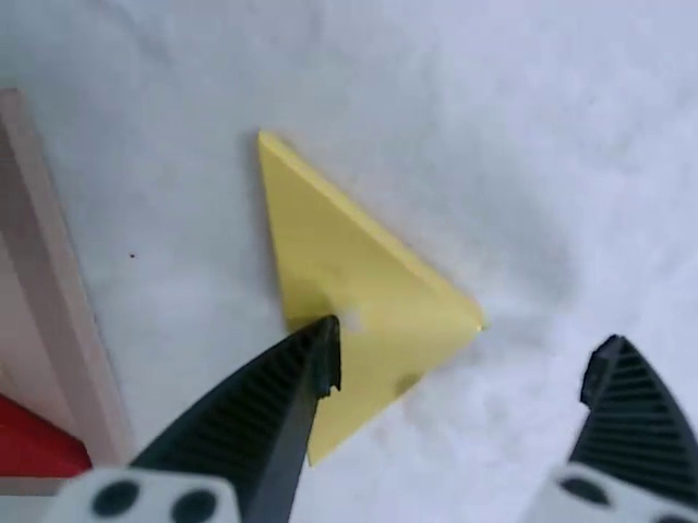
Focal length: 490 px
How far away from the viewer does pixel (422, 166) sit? Roughly 10.9 centimetres.
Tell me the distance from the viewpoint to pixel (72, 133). Depth: 11.2 centimetres.
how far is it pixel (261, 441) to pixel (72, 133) Close to 8.0 centimetres.
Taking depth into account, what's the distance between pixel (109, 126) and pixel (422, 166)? I'd say 7.0 centimetres.
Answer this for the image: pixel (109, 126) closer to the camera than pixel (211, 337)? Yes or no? Yes.
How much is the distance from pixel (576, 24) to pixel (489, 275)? Close to 5.7 centimetres.
